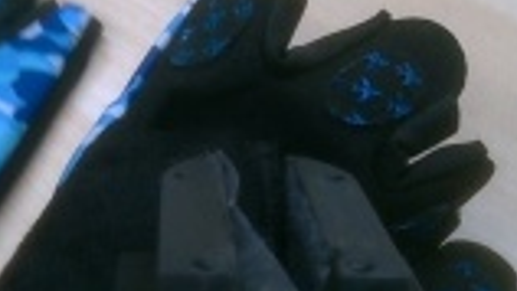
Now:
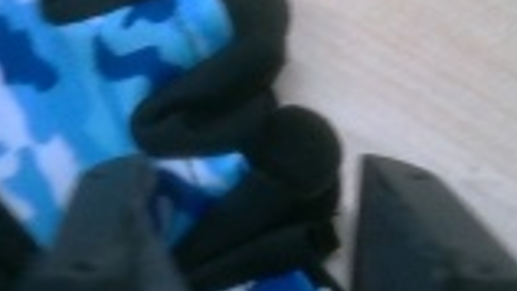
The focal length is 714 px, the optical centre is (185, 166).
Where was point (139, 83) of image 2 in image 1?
hidden
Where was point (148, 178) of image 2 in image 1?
on the gripper
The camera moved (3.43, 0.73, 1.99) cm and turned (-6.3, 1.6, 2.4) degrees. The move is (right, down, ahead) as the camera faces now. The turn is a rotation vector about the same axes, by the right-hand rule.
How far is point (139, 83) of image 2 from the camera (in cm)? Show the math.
In image 1: hidden, so can't triangulate
Depth by eye ≈ 9.4 cm
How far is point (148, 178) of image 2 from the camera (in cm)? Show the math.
In image 1: it moves with the camera, so can't triangulate
Depth by eye ≈ 8.8 cm
